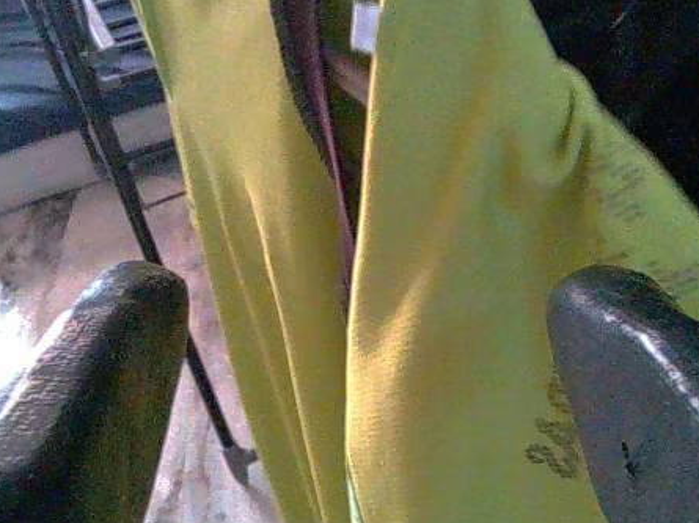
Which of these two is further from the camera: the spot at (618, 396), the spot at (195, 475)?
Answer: The spot at (195, 475).
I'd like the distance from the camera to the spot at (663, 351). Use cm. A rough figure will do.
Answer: 7 centimetres.
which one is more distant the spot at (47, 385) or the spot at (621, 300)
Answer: The spot at (621, 300).
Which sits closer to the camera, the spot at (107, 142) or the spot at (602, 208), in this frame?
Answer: The spot at (602, 208).
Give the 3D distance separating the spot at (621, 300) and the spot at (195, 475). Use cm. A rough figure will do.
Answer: 84 centimetres.
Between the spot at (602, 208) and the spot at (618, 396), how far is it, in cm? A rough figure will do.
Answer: 6 centimetres.
